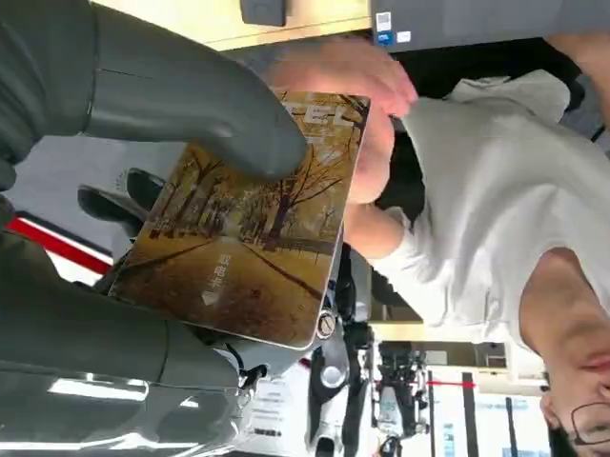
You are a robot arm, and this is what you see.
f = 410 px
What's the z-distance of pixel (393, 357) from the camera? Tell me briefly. The camera is separated from pixel (393, 357) by 3.95 m.
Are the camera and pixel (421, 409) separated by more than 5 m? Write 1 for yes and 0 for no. 0
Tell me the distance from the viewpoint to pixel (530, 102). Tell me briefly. Pixel (530, 102) appears at a camera distance of 0.77 m.
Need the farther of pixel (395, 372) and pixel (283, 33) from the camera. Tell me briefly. Comparing pixel (395, 372) with pixel (283, 33), the object at greater depth is pixel (395, 372).
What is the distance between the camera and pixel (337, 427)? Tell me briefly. The estimated depth of pixel (337, 427) from the camera is 1.58 m.
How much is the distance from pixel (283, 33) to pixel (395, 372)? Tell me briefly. In the real scene, pixel (283, 33) and pixel (395, 372) are separated by 3.91 m, point to point.
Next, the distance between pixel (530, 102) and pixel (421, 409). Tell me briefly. Measured point to point, pixel (530, 102) and pixel (421, 409) are 3.59 m apart.
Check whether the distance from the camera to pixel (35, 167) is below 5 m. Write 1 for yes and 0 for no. 1
